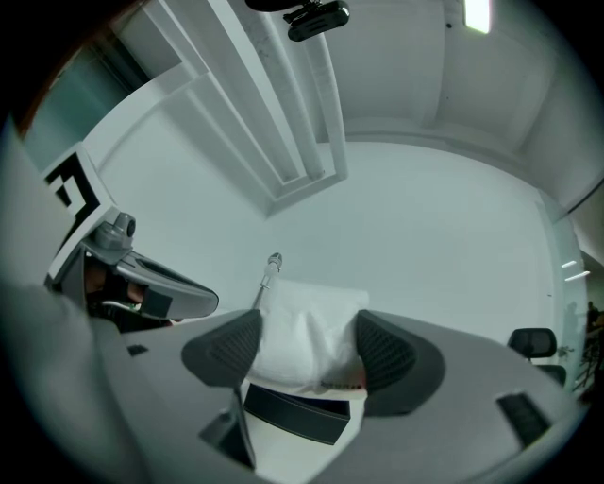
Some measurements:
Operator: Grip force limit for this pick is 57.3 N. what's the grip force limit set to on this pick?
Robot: 57.3 N
Operator: which is nearer, the tissue at x=306, y=335 or the surface at x=220, y=212
Robot: tissue at x=306, y=335
Operator: Find the distance between the surface at x=365, y=113 and the camera. (in millimeters)
Robot: 1444
Operator: Estimate the camera's range to the surface at x=243, y=117. (in millimeters)
Robot: 685
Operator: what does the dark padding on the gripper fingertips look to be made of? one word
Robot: Rubber
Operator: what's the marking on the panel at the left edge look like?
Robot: It's a blocky black and white pattern, like a fiducial marker.
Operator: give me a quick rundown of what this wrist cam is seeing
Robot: Two gripper fingers with dark textured pads are around a soft white item at the bottom centre. Behind it is a mostly bare pale surface, with long pale bars or pipes running up toward the top. A bright light shows at the top right, and the fisheye lens darkens the corners.
Operator: depth from camera for the surface at x=264, y=288
(in millimeters)
Robot: 674
